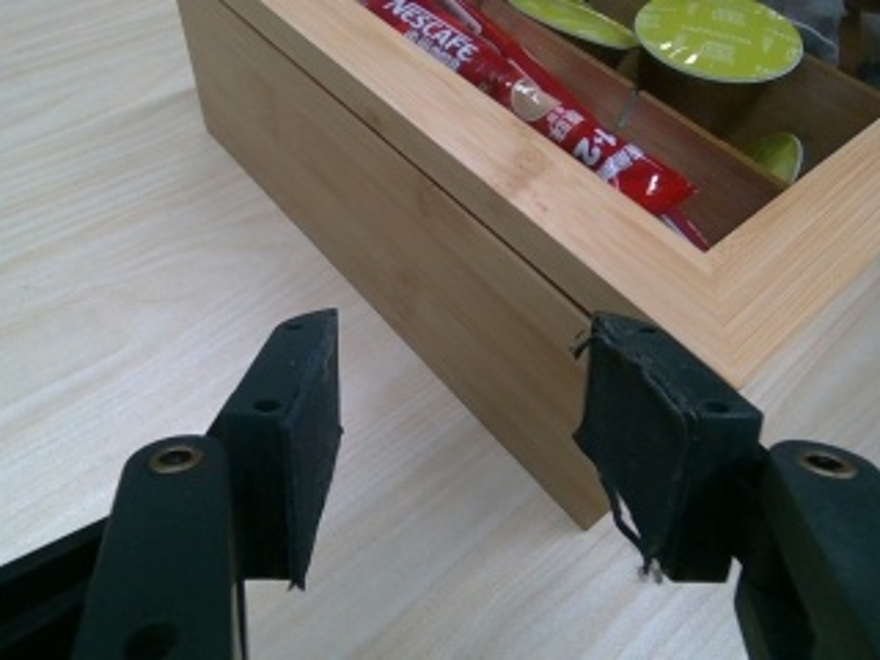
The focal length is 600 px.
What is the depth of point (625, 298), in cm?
11.9
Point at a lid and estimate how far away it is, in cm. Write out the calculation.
Position in the image: (724, 39)
Edge pixels: (642, 41), (798, 41)
Apparent size = 798 - 642 = 156 px
Actual size ≈ 5.1 cm
Depth = focal length * actual size / apparent size = 600 * 5.1 / 156 = 19.6 cm
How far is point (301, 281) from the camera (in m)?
0.22
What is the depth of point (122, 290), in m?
0.21
